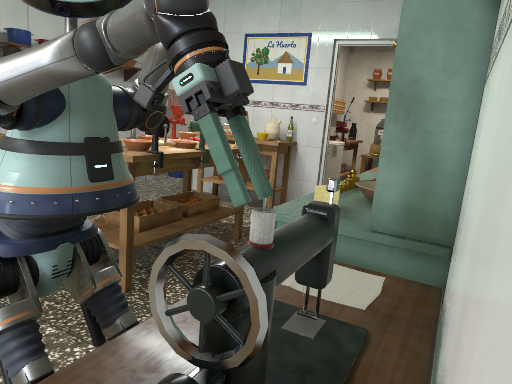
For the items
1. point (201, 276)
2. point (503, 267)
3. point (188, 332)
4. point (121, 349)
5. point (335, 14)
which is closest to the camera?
point (503, 267)

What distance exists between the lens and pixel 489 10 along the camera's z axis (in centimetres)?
83.6

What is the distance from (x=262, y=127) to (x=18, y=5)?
9.734ft

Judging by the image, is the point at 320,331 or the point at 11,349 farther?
the point at 11,349

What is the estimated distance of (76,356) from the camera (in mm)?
1757

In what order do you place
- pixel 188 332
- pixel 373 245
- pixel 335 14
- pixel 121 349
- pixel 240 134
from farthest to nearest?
1. pixel 335 14
2. pixel 373 245
3. pixel 188 332
4. pixel 121 349
5. pixel 240 134

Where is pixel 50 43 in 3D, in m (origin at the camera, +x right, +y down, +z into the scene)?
(-0.341, -0.247, 0.652)

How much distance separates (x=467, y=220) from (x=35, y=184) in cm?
80.6

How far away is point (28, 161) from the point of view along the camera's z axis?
832mm

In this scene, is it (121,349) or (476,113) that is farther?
(476,113)

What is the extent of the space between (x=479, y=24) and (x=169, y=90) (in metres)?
5.759

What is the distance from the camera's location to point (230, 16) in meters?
5.026

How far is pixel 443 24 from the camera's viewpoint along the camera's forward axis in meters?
0.879

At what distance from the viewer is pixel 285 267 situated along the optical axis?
432 mm

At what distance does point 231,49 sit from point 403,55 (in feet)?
14.682

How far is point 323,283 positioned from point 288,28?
459.7 centimetres

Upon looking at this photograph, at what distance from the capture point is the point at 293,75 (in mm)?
4731

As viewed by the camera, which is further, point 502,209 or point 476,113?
point 476,113

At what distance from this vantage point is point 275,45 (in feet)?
15.707

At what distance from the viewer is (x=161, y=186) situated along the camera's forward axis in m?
5.672

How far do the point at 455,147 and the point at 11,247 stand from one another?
1058 mm

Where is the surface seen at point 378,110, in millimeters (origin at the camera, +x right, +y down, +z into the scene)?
(2246, -1494, 7198)

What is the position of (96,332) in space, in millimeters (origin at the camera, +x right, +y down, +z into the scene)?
(-483, 425, 1188)
